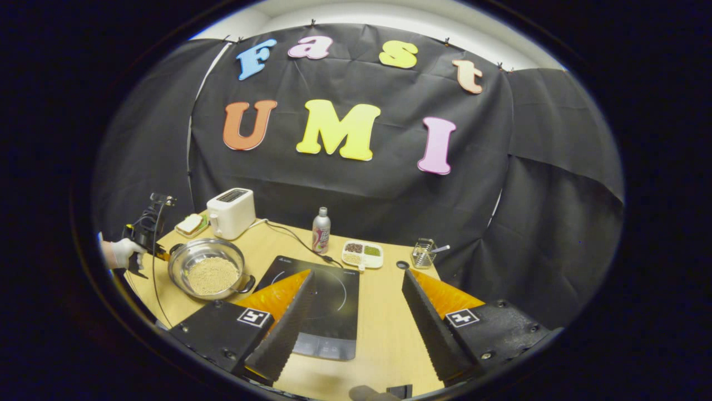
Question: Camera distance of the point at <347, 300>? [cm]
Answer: around 40.9 centimetres

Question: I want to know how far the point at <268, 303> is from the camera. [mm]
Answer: around 84 millimetres

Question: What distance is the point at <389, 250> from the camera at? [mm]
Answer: around 756 millimetres

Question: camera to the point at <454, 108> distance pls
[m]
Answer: around 0.681 metres

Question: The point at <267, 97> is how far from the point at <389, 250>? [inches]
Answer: around 42.6 inches

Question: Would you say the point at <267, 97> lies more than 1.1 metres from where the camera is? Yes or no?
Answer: no

